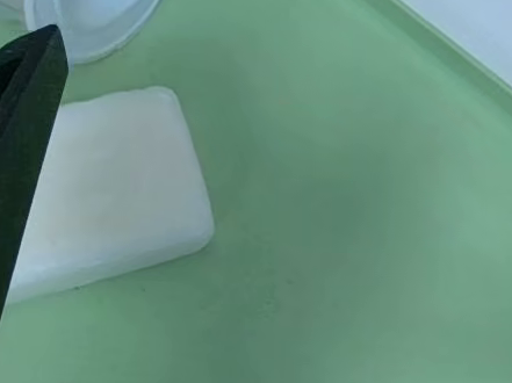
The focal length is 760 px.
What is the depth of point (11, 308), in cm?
25.9
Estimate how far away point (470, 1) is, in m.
0.341
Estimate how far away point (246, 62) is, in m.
0.312
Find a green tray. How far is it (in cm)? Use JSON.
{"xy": [441, 316], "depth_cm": 27.3}
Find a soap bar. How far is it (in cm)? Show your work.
Location: (121, 208)
Opposite edges: (75, 103), (114, 275)
Size in the image = √((114 - 75)² + (275 - 103)²) = 176 px
Physical size ≈ 6.1 cm
Depth = focal length · physical size / size in the image = 760 · 6.1 / 176 = 26.3 cm
